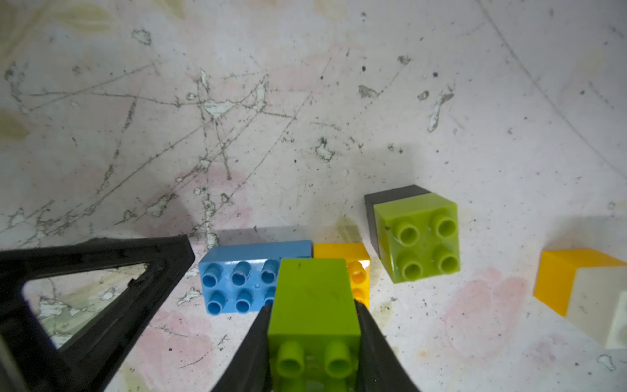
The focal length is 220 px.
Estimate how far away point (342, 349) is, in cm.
7.6
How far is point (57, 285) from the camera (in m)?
0.147
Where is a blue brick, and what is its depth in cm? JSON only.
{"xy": [238, 270], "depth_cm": 11.9}
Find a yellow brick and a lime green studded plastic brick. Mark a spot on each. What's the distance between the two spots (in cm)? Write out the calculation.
Yellow brick: at (353, 252), depth: about 13.1 cm
Lime green studded plastic brick: at (314, 334), depth: about 7.7 cm
Offset across the image: about 2.8 cm
Depth offset = 13.1 - 7.7 = 5.4 cm
Distance = sqrt(offset across the image^2 + depth offset^2) = sqrt(2.8^2 + 5.4^2) = 6.1 cm
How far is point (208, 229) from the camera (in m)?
0.139
